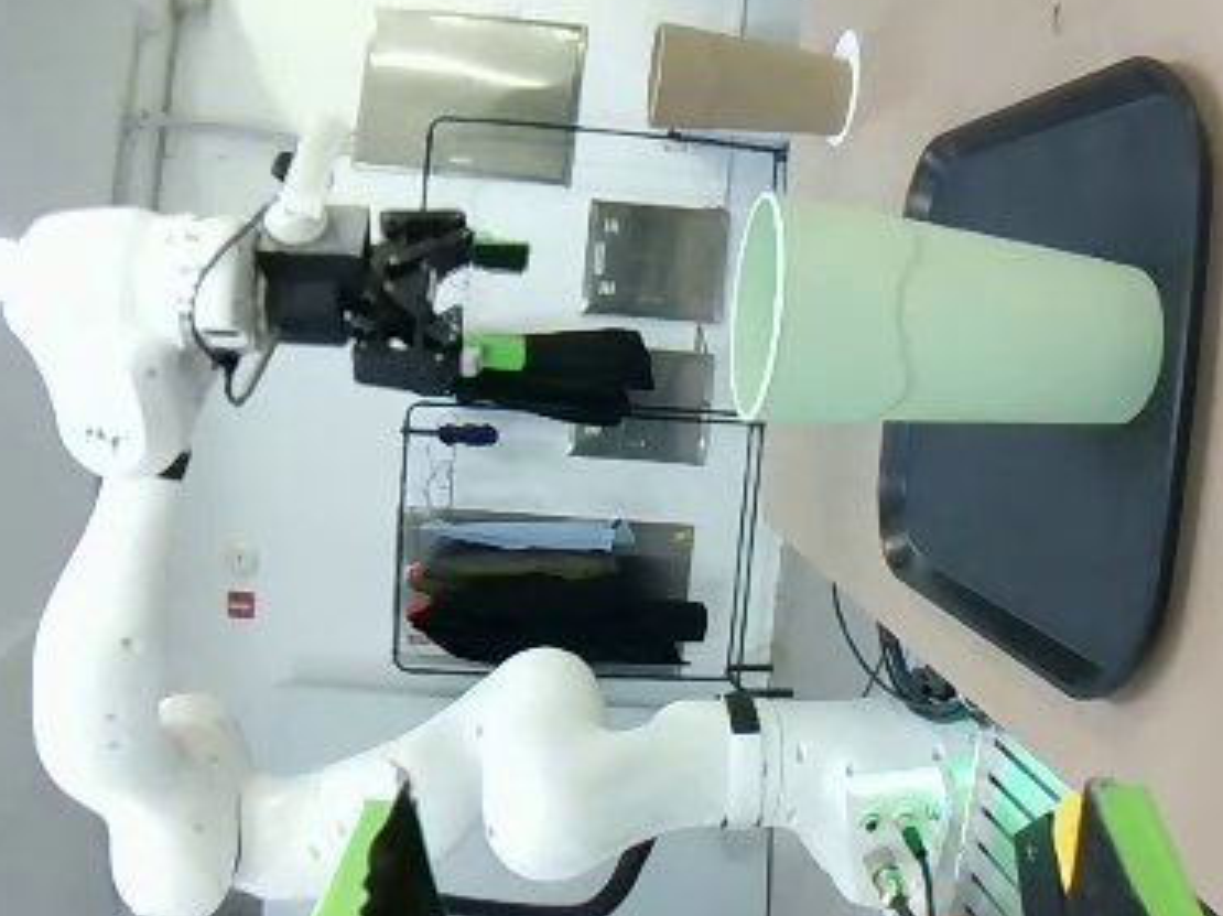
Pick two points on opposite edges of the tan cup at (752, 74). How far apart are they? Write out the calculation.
Actual span ~ 7.2 cm
Edges: (749, 129), (754, 40)
Apparent span = sqrt((754 - 749)**2 + (129 - 40)**2) = 89 px
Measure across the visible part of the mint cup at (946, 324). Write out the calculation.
Actual span ~ 7.2 cm
Edges: (930, 422), (962, 233)
Apparent span = sqrt((962 - 930)**2 + (422 - 233)**2) = 192 px
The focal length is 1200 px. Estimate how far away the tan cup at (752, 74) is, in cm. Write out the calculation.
Distance from the camera = focal length * actual span / apparent span = 1200 * 7.2 / 89 = 97.1 cm
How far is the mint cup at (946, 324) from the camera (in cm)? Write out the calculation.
Distance from the camera = focal length * actual span / apparent span = 1200 * 7.2 / 192 = 45.0 cm
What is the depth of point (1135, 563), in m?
0.459
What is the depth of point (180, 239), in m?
0.661
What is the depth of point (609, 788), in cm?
90.7
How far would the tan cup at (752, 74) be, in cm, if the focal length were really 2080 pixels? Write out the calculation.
Distance from the camera = focal length * actual span / apparent span = 2080 * 7.2 / 89 = 168.3 cm
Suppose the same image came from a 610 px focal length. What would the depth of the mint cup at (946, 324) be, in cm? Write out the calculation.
Distance from the camera = focal length * actual span / apparent span = 610 * 7.2 / 192 = 22.9 cm
